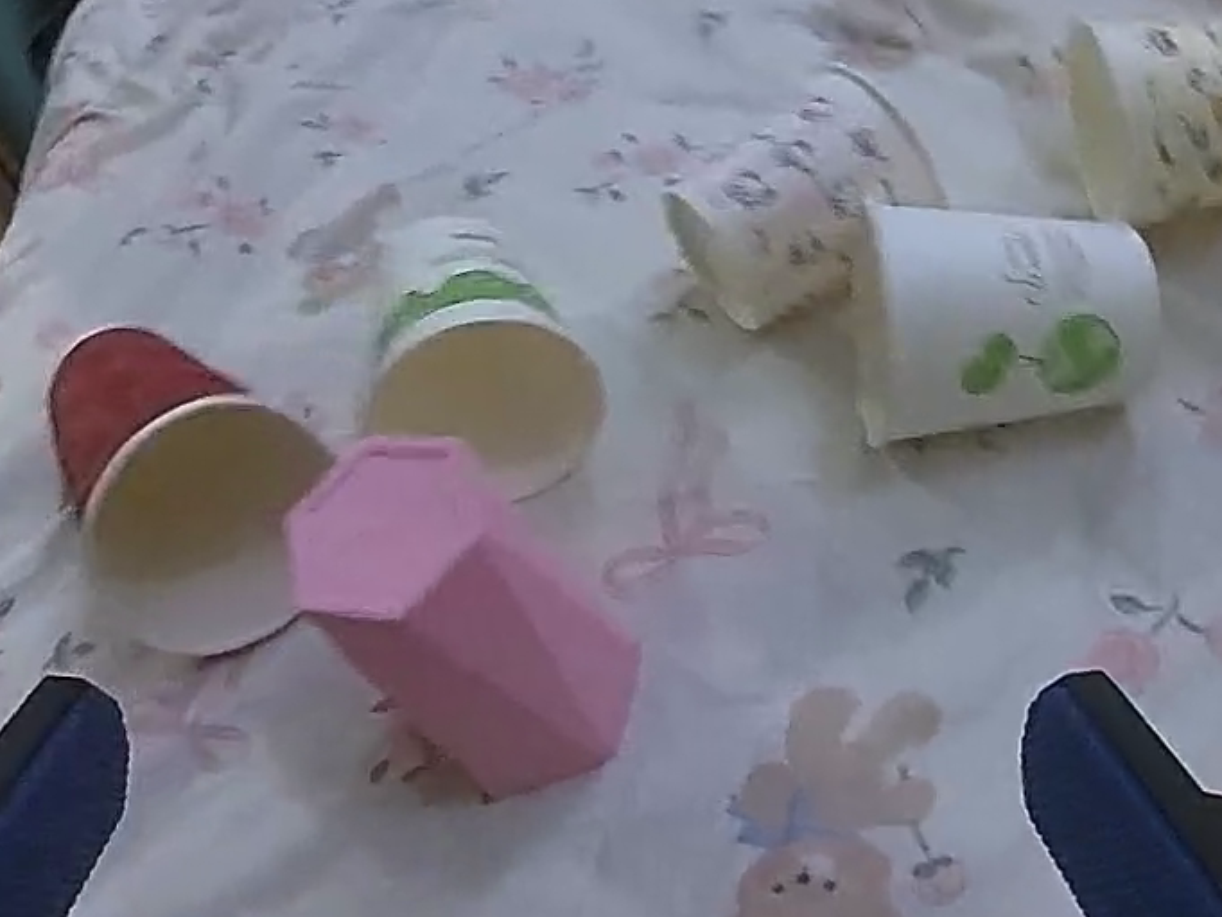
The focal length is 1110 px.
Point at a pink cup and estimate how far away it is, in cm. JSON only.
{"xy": [422, 575], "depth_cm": 23.1}
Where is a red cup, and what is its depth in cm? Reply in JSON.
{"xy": [183, 478], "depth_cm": 31.1}
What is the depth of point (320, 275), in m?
0.45
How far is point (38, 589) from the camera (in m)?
0.38
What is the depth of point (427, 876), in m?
0.28
